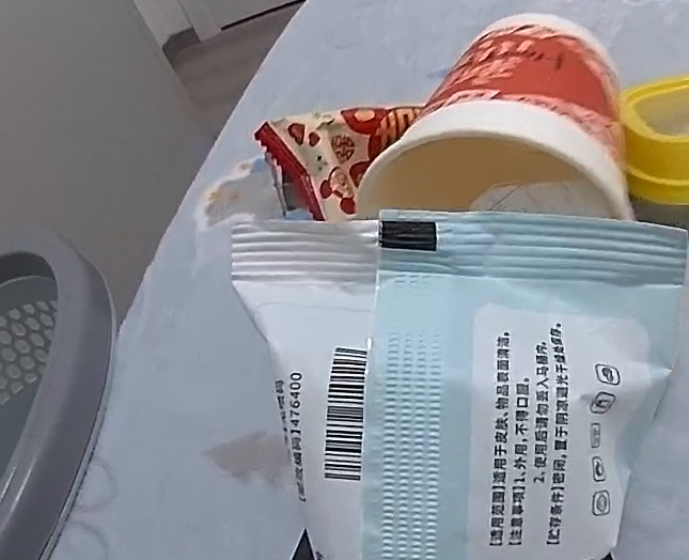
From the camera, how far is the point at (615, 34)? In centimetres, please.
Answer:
28.4cm.
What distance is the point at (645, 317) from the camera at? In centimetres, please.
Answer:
9.5cm.
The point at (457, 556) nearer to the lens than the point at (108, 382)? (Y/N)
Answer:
Y.
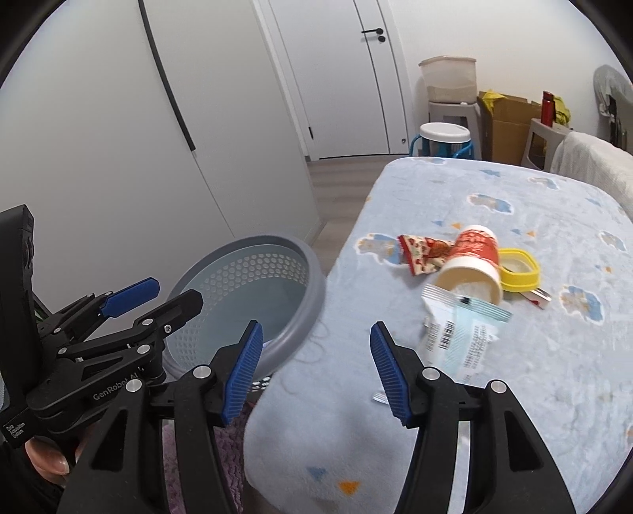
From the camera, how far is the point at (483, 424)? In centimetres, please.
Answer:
5.0cm.
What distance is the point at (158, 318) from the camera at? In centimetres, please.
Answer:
12.2cm.
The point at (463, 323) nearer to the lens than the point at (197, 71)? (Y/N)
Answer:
Y.
